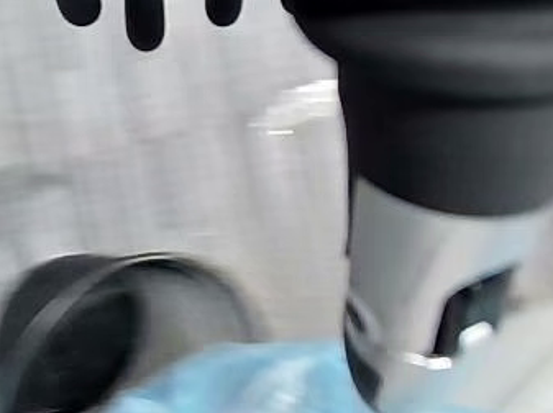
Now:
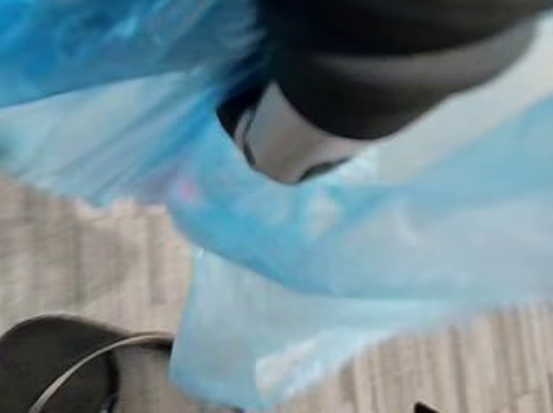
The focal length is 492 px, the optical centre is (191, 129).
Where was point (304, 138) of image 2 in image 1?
moved
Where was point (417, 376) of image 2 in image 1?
hidden
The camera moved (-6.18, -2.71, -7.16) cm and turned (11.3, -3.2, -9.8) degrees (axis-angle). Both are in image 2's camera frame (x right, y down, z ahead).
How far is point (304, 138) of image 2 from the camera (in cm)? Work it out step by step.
In image 1: it moved, so can't triangulate
Depth by eye ≈ 8.1 cm
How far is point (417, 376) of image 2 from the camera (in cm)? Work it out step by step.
In image 1: hidden, so can't triangulate
Depth by eye ≈ 94.8 cm
